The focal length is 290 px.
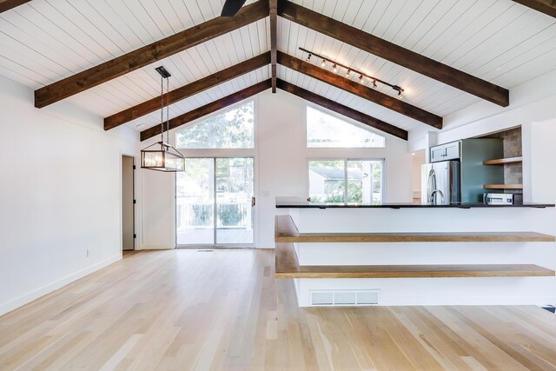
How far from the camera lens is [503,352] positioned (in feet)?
7.43

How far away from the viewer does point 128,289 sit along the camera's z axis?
3742mm

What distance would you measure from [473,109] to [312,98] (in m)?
2.99

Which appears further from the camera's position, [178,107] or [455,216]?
[178,107]

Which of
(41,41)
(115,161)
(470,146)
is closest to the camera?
(41,41)

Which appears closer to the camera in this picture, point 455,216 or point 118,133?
point 455,216

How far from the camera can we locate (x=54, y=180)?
3.77 metres

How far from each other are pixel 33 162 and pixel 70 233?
1.16 meters

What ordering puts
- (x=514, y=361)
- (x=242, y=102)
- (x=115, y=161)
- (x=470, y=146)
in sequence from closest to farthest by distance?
1. (x=514, y=361)
2. (x=470, y=146)
3. (x=115, y=161)
4. (x=242, y=102)

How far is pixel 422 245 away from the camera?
3186mm

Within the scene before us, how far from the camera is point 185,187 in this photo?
20.9ft

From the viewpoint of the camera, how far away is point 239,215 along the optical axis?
252 inches

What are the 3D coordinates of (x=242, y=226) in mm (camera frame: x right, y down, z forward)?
(-784, 910, 6395)

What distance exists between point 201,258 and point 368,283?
333cm

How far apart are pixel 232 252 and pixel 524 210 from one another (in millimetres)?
4731

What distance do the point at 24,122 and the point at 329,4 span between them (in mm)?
3736

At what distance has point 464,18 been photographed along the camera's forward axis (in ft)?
8.93

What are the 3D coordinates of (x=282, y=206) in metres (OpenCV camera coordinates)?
(0.05, 0.21, 2.95)

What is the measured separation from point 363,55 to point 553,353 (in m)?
3.63

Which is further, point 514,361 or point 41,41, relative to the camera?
point 41,41

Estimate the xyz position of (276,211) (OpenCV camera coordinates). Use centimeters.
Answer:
(-3, 57, 631)

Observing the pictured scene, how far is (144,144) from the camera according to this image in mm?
6277

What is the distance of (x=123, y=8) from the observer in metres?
2.74
